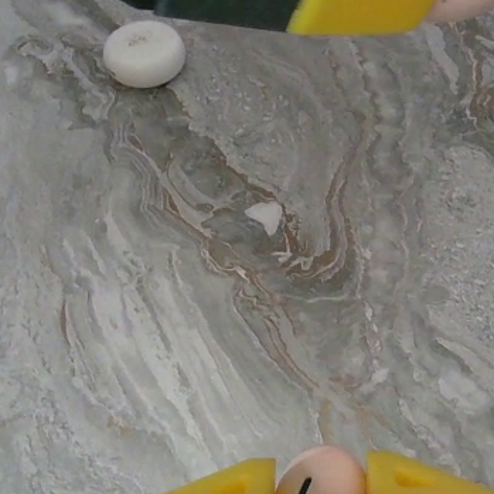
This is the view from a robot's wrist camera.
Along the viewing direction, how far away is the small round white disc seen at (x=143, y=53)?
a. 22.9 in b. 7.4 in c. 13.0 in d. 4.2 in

c

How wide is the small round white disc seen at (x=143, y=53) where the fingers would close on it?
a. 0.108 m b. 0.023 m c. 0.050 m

c

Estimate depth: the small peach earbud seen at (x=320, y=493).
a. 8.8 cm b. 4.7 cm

a

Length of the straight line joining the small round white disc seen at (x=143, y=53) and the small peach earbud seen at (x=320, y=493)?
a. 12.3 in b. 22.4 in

a

